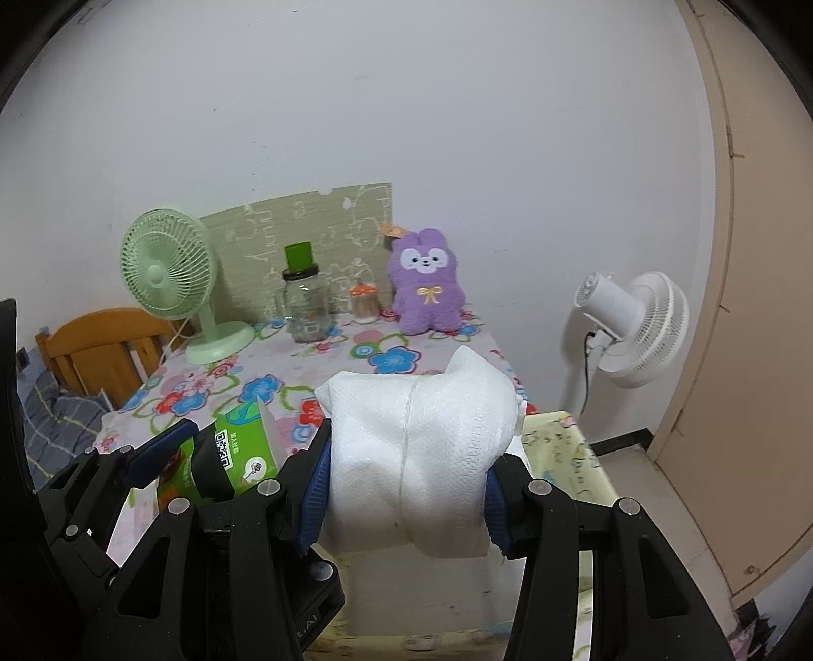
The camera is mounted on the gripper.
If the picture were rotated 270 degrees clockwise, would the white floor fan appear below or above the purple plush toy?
above

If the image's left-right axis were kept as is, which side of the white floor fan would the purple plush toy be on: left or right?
left

